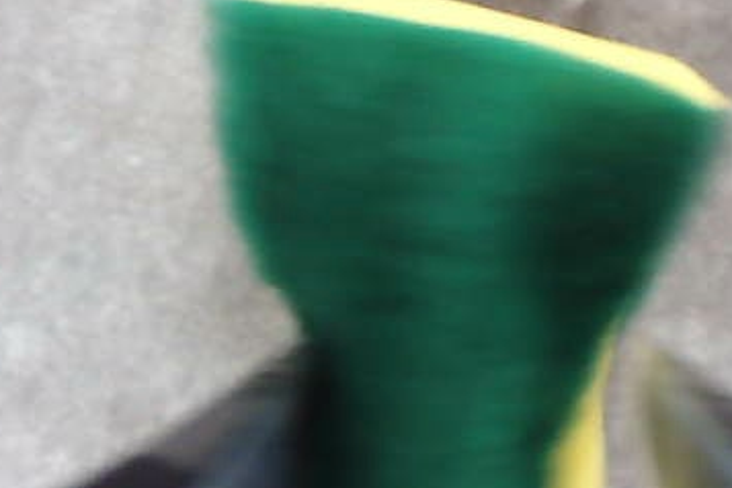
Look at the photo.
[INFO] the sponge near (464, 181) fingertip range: 0.033 metres.
